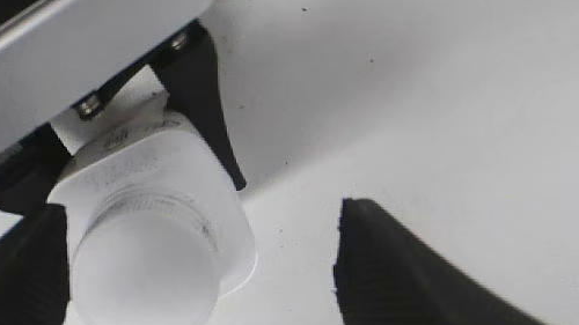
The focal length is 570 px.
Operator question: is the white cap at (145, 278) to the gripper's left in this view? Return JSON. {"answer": true}
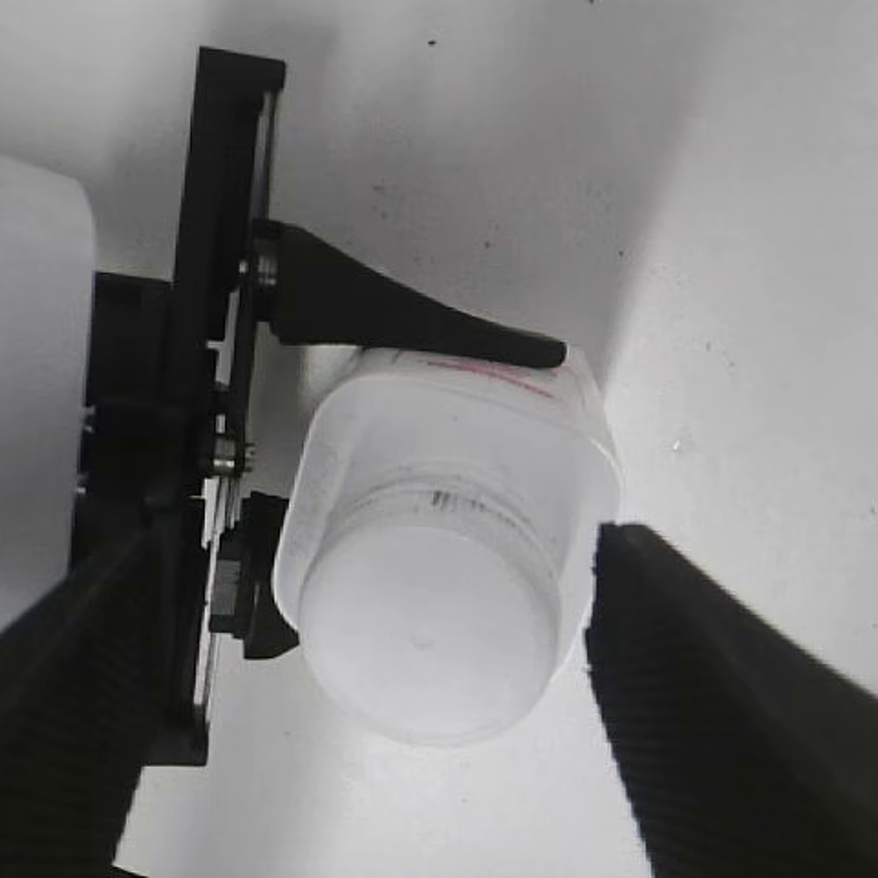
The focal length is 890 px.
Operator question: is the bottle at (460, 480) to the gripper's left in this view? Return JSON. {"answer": false}
